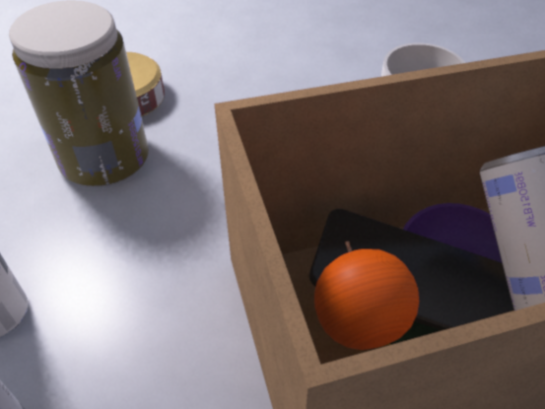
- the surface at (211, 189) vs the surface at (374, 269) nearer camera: The surface at (374, 269).
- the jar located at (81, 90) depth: 0.467 metres.
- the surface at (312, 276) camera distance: 0.392 metres.
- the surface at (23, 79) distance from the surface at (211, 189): 0.185 metres.
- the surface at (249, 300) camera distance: 0.404 metres.
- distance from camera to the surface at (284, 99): 0.371 metres.
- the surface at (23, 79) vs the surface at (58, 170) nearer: The surface at (23, 79).
